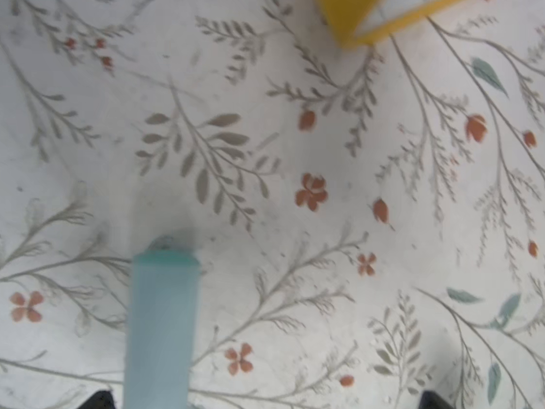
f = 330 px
1. camera to the point at (421, 198) longer than camera to the point at (274, 325)?
Yes.
2. Guess how far the point at (326, 98) is from the lens. Measure in millimeters. Roughly is fine.
Estimated at 159 mm.
3. What depth would a depth sensor at the camera report for the point at (233, 408) (millimeters)? Roughly is fine.
That's 144 mm.
4. How far would I have to move to get from the point at (378, 79) to the point at (142, 199) in a straight line (millimeters)? Roughly is fine.
Best guess: 125 mm.
5. The point at (142, 199) — depth (millimeters)? Roughly is fine.
I'd estimate 133 mm.
6. How far off is the point at (378, 79) from whoever took this picture (millimeters)? Roughly is fine.
About 168 mm.
7. Camera-to-point at (313, 159) range (millimeters)? Roughly is fine.
About 157 mm.
